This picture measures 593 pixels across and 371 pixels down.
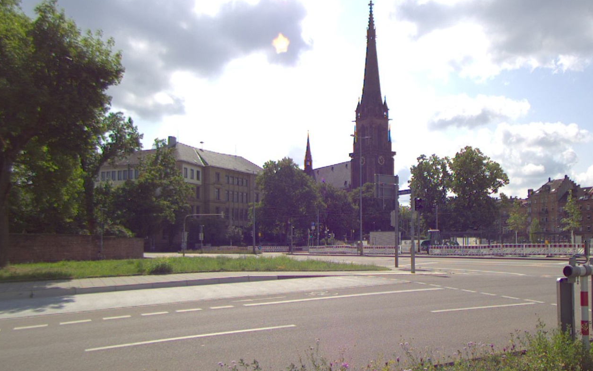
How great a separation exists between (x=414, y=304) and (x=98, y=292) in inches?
337

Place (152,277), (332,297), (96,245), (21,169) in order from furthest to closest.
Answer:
(96,245) > (21,169) > (152,277) > (332,297)

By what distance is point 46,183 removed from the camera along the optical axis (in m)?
36.0

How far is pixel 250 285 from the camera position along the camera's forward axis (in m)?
13.3

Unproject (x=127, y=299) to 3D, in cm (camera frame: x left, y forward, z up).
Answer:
(402, 1134, -265)

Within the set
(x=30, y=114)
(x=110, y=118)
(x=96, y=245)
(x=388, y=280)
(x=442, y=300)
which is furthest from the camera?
(x=110, y=118)

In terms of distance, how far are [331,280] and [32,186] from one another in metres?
32.8

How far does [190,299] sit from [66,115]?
10536 millimetres

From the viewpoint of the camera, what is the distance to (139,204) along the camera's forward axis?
190 ft

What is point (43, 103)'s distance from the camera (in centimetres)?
1823

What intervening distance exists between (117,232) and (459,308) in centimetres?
4504

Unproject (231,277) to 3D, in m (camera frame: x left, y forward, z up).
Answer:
(2.07, 15.03, -2.85)

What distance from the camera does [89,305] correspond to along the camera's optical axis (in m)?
10.4

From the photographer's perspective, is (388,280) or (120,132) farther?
(120,132)

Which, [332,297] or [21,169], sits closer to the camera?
[332,297]

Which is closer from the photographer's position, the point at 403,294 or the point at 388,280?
the point at 403,294

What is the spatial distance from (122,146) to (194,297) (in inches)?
2060

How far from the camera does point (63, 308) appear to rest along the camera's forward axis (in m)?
10.2

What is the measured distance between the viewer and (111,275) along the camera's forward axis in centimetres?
1547

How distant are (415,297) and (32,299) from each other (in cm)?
924

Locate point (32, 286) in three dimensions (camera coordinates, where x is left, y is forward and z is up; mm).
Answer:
(7032, 12868, -2611)

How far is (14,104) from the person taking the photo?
18105 mm

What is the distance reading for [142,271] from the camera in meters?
16.5
